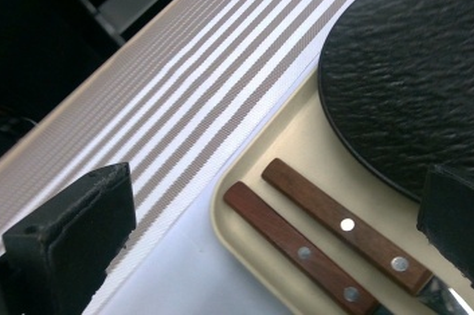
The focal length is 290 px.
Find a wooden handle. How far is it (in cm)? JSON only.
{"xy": [395, 263], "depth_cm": 12.2}
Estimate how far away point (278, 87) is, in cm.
22.8
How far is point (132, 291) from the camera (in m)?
0.18
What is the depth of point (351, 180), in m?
0.17
